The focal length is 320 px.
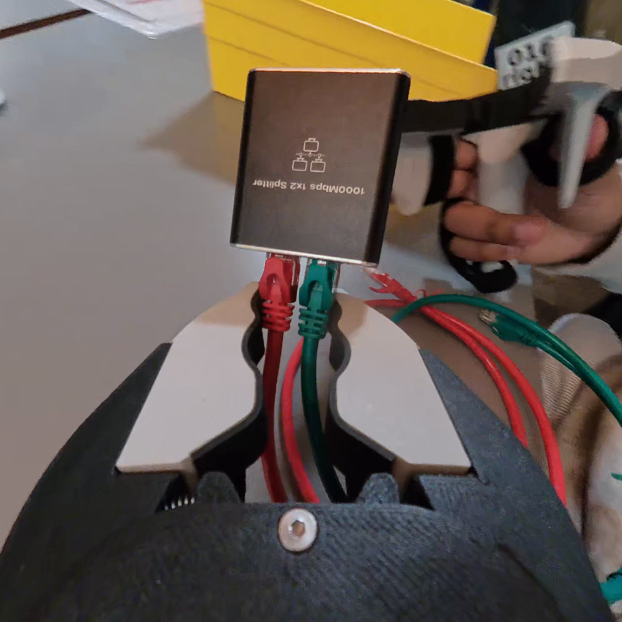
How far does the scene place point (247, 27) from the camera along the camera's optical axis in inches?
11.78

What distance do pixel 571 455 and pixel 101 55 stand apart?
58.1 cm

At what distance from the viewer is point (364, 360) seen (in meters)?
0.09

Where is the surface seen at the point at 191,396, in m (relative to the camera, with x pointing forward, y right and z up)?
(0.076, -0.029, -0.021)

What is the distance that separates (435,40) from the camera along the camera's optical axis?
0.41 m

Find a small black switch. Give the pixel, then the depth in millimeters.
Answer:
[317,164], 105 millimeters

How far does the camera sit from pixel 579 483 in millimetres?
218

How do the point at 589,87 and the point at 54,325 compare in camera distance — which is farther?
the point at 54,325

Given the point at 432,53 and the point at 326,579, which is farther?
the point at 432,53

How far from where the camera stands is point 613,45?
4.79 inches

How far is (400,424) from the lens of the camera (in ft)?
0.23

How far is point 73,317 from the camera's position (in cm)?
18.2

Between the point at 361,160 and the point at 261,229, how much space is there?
39 mm

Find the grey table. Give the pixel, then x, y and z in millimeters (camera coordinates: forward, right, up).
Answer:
[65,218], at (220, -173, 64)

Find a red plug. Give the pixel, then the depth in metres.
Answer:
[388, 284], 0.242 metres

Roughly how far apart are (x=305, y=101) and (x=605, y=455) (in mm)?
280

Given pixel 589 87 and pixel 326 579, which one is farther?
pixel 589 87

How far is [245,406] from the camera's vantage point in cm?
7.4

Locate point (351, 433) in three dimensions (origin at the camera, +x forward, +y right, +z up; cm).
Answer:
(6.9, 0.8, -2.7)

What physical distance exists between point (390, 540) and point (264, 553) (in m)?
0.02

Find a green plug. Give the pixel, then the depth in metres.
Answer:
(500,325), 0.244 metres

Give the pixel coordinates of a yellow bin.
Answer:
(334, 11)
